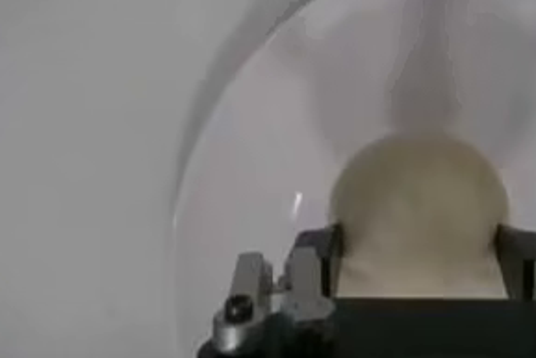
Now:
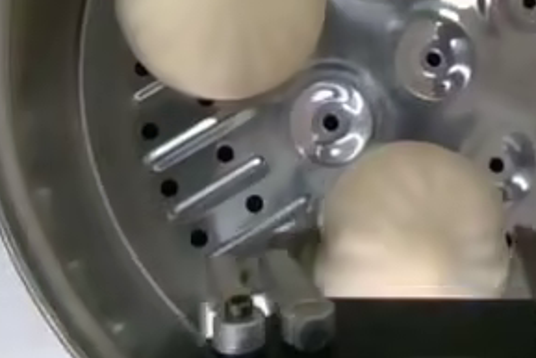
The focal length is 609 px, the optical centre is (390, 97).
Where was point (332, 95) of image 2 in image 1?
out of view
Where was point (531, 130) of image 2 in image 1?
out of view
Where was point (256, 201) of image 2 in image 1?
out of view
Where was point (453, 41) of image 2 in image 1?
out of view
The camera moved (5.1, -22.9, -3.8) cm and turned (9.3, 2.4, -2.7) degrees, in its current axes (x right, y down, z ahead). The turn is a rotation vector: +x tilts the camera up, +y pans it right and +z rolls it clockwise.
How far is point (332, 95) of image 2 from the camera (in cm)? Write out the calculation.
In image 1: out of view, so can't triangulate
Depth ≈ 24.7 cm
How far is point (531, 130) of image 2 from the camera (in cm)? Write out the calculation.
In image 1: out of view, so can't triangulate
Depth ≈ 25.6 cm
